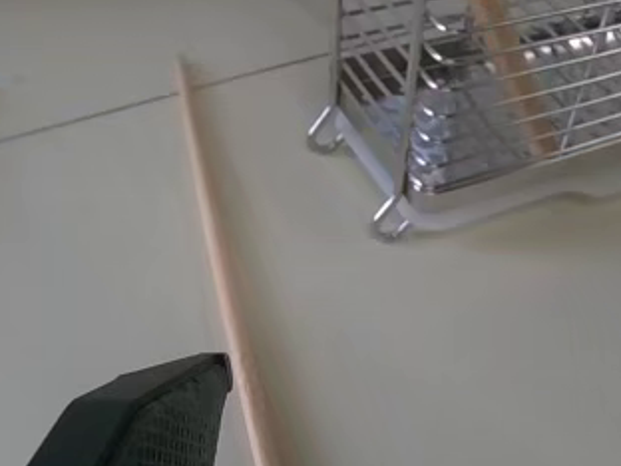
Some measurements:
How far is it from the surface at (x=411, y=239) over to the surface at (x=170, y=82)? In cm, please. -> It's about 13.3 cm.
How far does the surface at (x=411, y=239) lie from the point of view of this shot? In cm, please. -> 29.3 cm, roughly.
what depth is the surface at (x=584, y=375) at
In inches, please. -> Estimated at 9.7 in.
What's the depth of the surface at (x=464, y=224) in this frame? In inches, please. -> The camera is 11.8 in from the surface at (x=464, y=224).
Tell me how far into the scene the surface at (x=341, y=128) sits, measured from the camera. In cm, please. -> 33.2 cm, roughly.
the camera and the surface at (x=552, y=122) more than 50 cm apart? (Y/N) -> N
